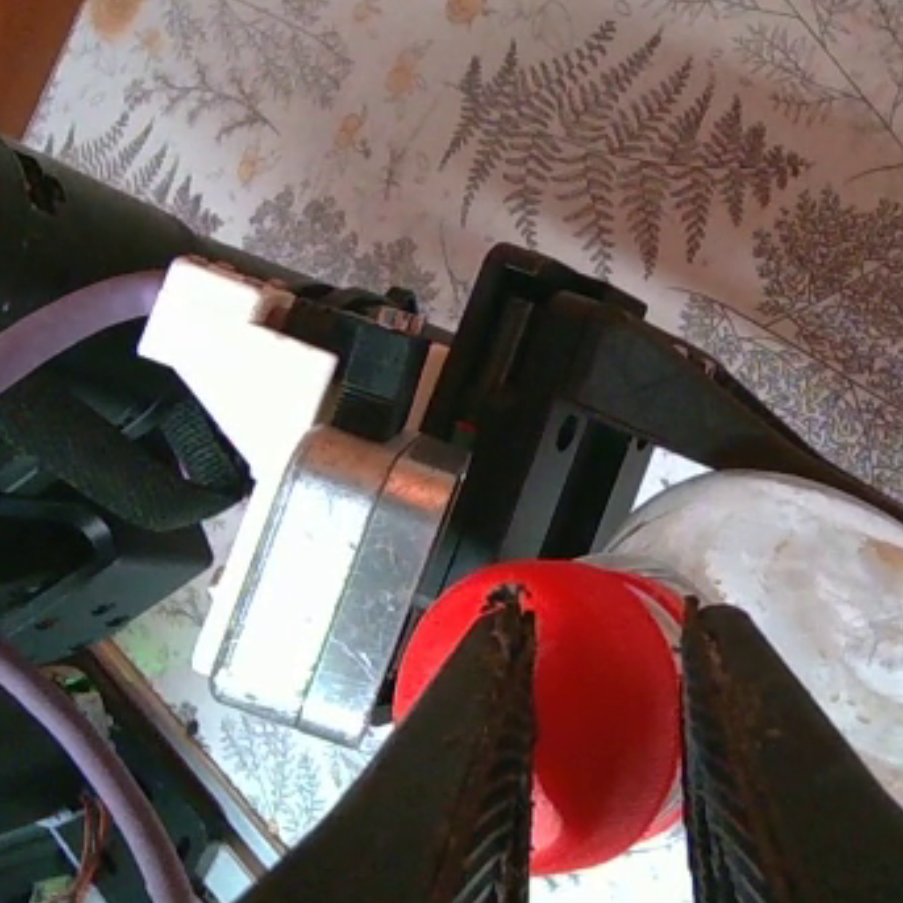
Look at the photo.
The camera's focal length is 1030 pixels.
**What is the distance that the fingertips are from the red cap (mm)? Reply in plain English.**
Estimated at 7 mm.

